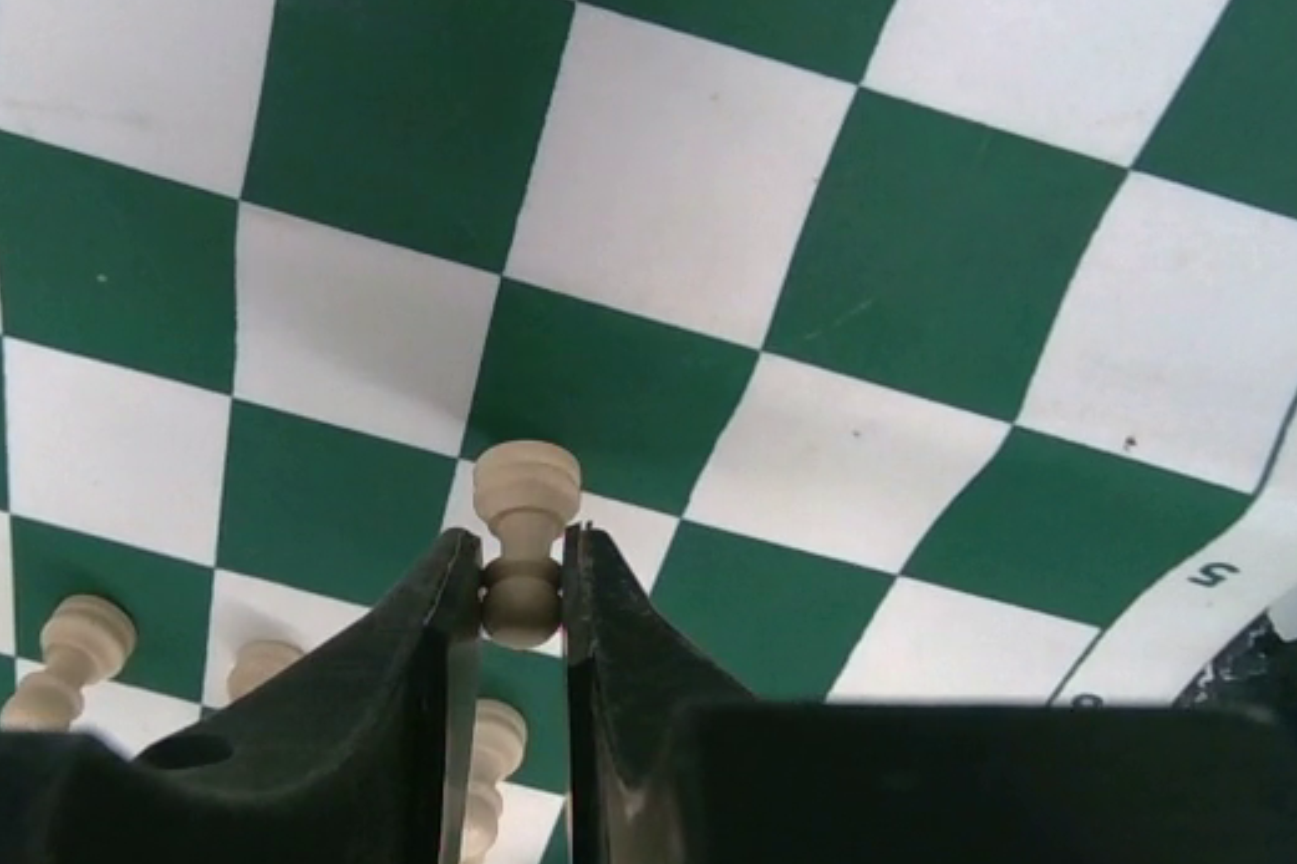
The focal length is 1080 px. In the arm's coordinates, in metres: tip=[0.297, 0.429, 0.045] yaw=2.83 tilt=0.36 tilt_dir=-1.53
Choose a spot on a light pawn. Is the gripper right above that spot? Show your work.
Light pawn: pixel (526, 479)
Spot straight below the gripper: (523, 530)
Gap right in the picture ≈ -0.002 m
Gap up in the picture ≈ 0.002 m
Picture right, in the arm's axes = (cos(yaw), sin(yaw)) = (cos(2.83), sin(2.83)) = (-0.952, 0.307)
Picture up, in the arm's axes = (-sin(yaw), cos(yaw)) = (-0.307, -0.952)
Move = gap right × picture right + gap up × picture up = -0.002 × (-0.952, 0.307) + 0.002 × (-0.307, -0.952) = (0.001, -0.003) m
New position = tip + move = (0.297, 0.429) + (0.001, -0.003) = (0.298, 0.426) m
Length of the move = √(0.001² + (-0.003)²) = 0.003 m
Lined up (within 0.02 m)? 0.003 < 0.02, so yes
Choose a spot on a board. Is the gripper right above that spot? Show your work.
Board: pixel (364, 90)
Spot straight below the gripper: (523, 530)
Gap right in the picture ≈ -0.022 m
Gap up in the picture ≈ 0.056 m
Picture right, in the arm's axes = (cos(yaw), sin(yaw)) = (cos(2.83), sin(2.83)) = (-0.952, 0.307)
Picture up, in the arm's axes = (-sin(yaw), cos(yaw)) = (-0.307, -0.952)
Move = gap right × picture right + gap up × picture up = -0.022 × (-0.952, 0.307) + 0.056 × (-0.307, -0.952) = (0.004, -0.060) m
New position = tip + move = (0.297, 0.429) + (0.004, -0.060) = (0.301, 0.369) m
Length of the move = √(0.004² + (-0.060)²) = 0.060 m
Lined up (within 0.02 m)? 0.060 ≥ 0.02, so no
